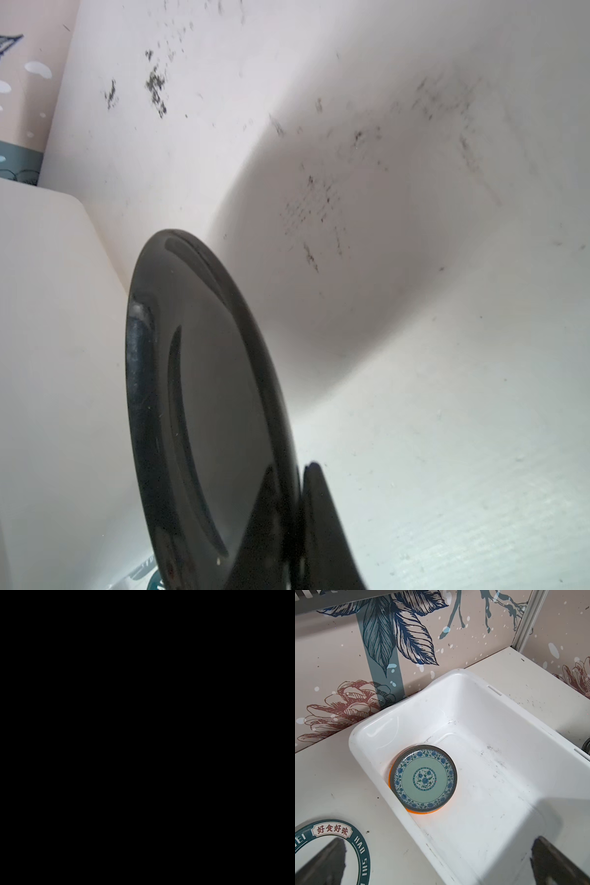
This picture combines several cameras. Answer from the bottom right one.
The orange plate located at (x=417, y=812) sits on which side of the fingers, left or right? I'm going with left.
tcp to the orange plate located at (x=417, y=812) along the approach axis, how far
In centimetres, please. About 22.6 cm.
